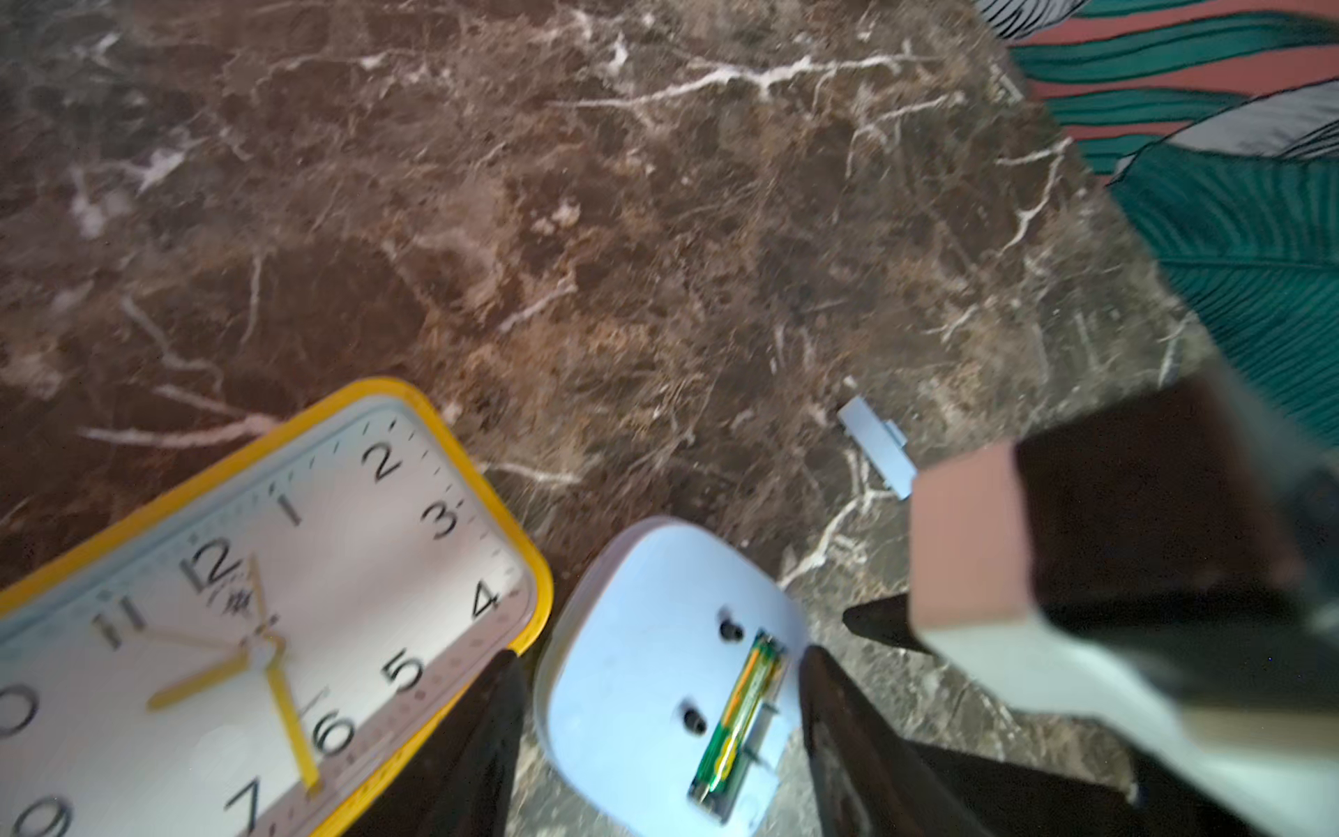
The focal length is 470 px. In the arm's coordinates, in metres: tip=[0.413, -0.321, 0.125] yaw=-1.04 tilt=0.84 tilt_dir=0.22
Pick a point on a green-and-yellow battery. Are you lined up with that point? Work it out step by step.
Green-and-yellow battery: pixel (722, 765)
Where the gripper would land if lowered vertically: (592, 632)
Gap right in the picture ≈ 0.047 m
Gap up in the picture ≈ -0.041 m
Picture right, in the arm's axes = (cos(yaw), sin(yaw)) = (cos(-1.04), sin(-1.04)) = (0.506, -0.862)
Picture up, in the arm's axes = (-sin(yaw), cos(yaw)) = (0.862, 0.506)
Move = gap right × picture right + gap up × picture up = 0.047 × (0.506, -0.862) + (-0.041) × (0.862, 0.506) = (-0.012, -0.061) m
New position = tip + move = (0.413, -0.321) + (-0.012, -0.061) = (0.401, -0.382) m
Distance to move = √((-0.012)² + (-0.061)²) = 0.062 m
Lined up (within 0.02 m)? 0.062 ≥ 0.02, so no
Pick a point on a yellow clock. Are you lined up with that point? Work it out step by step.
Yellow clock: pixel (244, 649)
Where the gripper would land if lowered vertically: (592, 632)
Gap right in the picture ≈ -0.100 m
Gap up in the picture ≈ -0.001 m
Picture right, in the arm's axes = (cos(yaw), sin(yaw)) = (cos(-1.04), sin(-1.04)) = (0.506, -0.862)
Picture up, in the arm's axes = (-sin(yaw), cos(yaw)) = (0.862, 0.506)
Move = gap right × picture right + gap up × picture up = -0.100 × (0.506, -0.862) + (-0.001) × (0.862, 0.506) = (-0.051, 0.086) m
New position = tip + move = (0.413, -0.321) + (-0.051, 0.086) = (0.362, -0.235) m
Distance to move = √((-0.051)² + 0.086²) = 0.100 m
Lined up (within 0.02 m)? 0.100 ≥ 0.02, so no
